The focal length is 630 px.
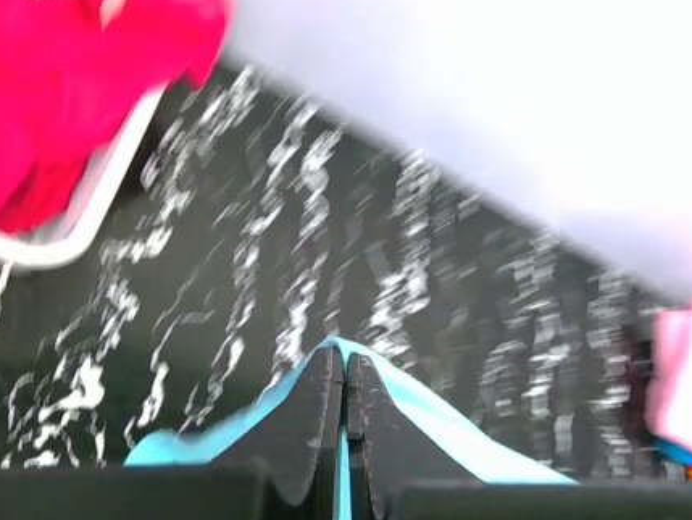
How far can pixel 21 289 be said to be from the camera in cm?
50.6

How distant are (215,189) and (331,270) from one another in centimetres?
14.6

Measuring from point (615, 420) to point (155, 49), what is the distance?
2.235 ft

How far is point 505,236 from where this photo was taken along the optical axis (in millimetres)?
841

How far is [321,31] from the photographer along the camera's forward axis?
2.224 feet

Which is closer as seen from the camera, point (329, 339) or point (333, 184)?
point (329, 339)

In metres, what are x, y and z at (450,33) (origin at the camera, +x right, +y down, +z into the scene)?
(0.108, -0.233, 0.652)

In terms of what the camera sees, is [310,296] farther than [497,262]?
No

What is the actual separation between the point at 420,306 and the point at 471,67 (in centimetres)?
26.6

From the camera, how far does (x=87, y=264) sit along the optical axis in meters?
0.543

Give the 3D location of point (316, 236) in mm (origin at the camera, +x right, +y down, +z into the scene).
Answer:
(-31, -25, 681)

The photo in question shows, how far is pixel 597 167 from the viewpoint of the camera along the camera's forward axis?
0.771 m

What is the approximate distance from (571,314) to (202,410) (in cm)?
52.5

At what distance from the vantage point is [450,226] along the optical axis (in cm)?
79.3

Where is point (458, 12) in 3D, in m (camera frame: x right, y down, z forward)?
(0.113, -0.246, 0.631)

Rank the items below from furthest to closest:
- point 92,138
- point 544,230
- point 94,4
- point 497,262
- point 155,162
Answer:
1. point 544,230
2. point 497,262
3. point 155,162
4. point 94,4
5. point 92,138

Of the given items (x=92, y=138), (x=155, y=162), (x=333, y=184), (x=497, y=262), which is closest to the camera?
(x=92, y=138)

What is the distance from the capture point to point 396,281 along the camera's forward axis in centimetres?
70.8

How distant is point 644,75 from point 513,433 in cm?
40.7

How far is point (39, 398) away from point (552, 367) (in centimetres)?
57.5

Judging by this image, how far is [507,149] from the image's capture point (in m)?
0.774

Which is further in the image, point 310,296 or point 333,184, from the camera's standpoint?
point 333,184

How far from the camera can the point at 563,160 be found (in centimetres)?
77.3
